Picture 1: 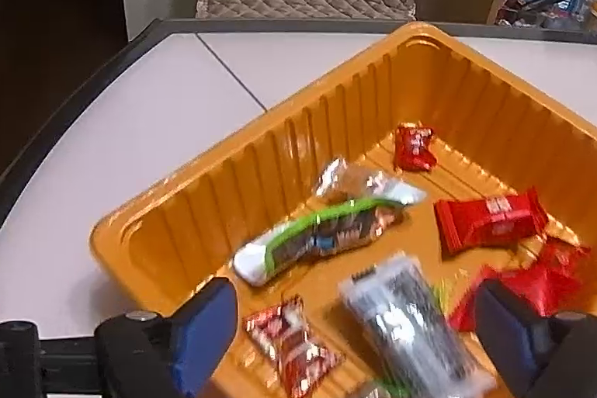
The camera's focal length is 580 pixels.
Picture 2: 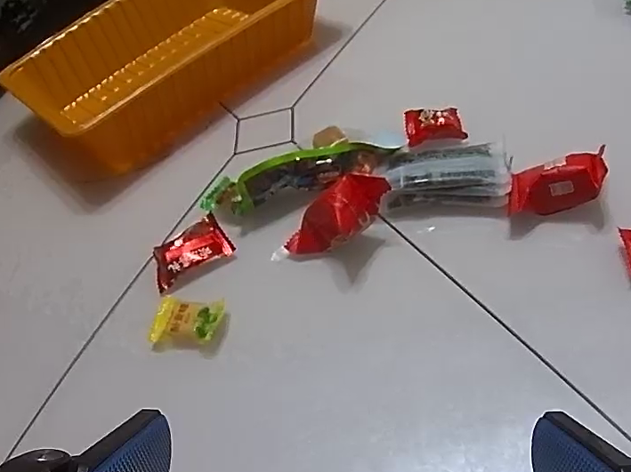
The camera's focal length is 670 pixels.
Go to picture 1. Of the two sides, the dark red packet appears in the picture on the right.
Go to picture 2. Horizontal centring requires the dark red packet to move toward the right.
